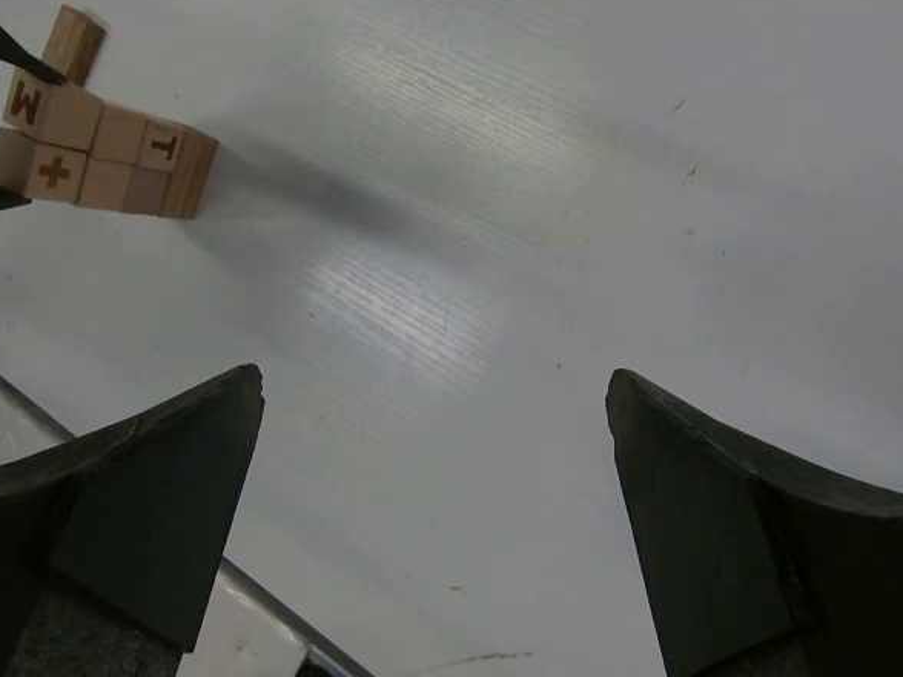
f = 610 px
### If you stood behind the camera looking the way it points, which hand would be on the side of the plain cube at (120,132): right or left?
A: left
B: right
A: left

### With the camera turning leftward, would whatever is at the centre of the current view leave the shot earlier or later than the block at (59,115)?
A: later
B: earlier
B: earlier

